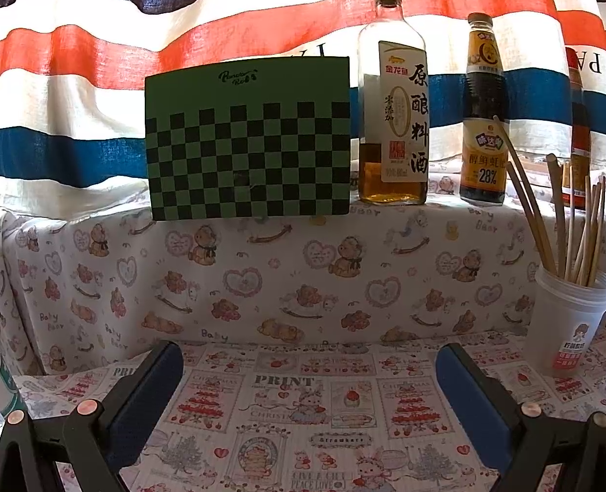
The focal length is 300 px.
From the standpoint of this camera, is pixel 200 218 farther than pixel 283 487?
Yes

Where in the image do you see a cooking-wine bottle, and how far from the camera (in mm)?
(394,96), 243 mm

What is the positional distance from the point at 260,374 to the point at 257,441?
0.267ft

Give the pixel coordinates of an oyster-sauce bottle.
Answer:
(484,116)

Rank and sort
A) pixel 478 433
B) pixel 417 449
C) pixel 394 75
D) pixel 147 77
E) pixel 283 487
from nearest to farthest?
pixel 478 433 → pixel 283 487 → pixel 417 449 → pixel 147 77 → pixel 394 75

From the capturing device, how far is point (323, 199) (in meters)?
0.240

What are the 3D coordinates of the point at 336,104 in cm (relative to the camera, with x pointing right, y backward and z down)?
(2.6, -21.5, -11.0)

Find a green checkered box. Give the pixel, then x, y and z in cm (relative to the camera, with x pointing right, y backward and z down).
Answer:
(250, 139), at (-4.1, -22.3, -8.3)

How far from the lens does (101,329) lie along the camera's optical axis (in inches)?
11.77

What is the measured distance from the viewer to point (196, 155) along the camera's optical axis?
0.742 feet

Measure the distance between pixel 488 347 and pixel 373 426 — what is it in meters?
0.174

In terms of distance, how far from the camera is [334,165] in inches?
9.10

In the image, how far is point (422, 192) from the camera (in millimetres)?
282

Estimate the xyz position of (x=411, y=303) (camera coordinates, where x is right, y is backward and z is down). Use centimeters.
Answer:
(11.0, -28.7, 5.8)

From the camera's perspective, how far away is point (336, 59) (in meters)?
0.203

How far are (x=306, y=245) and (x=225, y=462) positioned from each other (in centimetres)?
19.1

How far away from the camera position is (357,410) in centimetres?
21.3

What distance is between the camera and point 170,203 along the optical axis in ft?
0.788

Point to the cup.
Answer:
(568, 321)

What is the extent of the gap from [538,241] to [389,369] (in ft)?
0.618

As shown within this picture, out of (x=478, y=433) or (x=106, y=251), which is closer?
(x=478, y=433)
